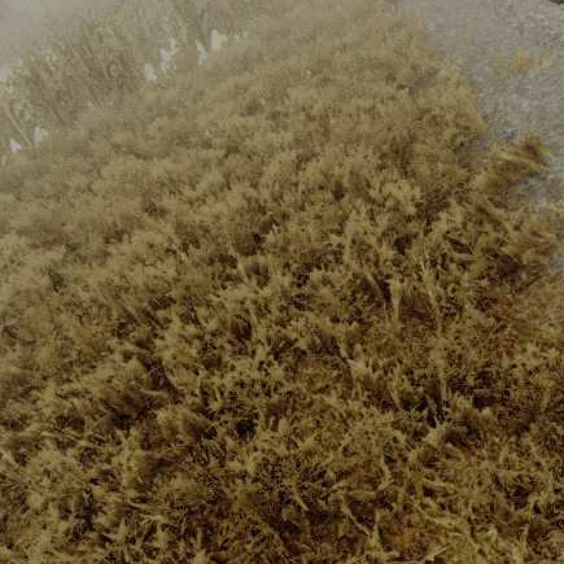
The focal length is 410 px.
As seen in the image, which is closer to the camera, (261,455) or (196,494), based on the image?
(261,455)

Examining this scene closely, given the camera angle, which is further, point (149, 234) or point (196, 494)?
point (149, 234)

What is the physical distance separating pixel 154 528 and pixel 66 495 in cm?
80

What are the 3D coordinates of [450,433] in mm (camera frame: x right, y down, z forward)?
(1143, 1029, 2717)

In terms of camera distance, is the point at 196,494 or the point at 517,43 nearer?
the point at 196,494

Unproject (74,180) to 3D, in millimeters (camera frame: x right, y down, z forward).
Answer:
(-3405, -1652, 7083)

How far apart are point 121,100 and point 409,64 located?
23.8 ft

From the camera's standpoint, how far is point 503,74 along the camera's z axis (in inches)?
204

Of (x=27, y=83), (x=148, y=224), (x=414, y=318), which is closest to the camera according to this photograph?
(x=414, y=318)

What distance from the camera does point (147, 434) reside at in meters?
3.59

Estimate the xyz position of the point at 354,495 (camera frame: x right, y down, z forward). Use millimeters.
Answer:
(476, 1395, 2631)

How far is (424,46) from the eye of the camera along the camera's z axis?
6811 mm

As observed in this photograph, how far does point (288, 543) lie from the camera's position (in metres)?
2.64

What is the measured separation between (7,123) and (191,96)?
454 centimetres

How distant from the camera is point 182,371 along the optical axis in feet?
11.9

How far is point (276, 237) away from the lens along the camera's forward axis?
4597 mm

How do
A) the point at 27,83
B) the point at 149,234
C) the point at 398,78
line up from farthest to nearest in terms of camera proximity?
1. the point at 27,83
2. the point at 398,78
3. the point at 149,234

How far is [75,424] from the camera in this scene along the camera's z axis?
3.92 metres

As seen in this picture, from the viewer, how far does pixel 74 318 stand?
4.00 m

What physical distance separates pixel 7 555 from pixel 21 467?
0.76 meters

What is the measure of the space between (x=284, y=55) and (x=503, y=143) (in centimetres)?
630

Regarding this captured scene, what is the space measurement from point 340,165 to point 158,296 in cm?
284

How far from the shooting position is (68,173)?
7.59 meters
